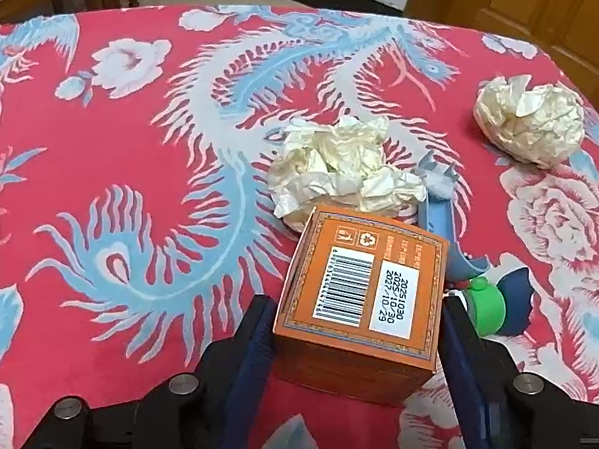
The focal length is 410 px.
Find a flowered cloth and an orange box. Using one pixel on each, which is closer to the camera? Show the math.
Flowered cloth: pixel (70, 223), depth ~ 15.3 cm
Orange box: pixel (356, 328), depth ~ 10.2 cm
Comparison: 10.2 < 15.3
Closer: orange box
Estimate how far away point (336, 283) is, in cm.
11.0
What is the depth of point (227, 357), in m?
0.087
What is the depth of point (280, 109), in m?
0.229
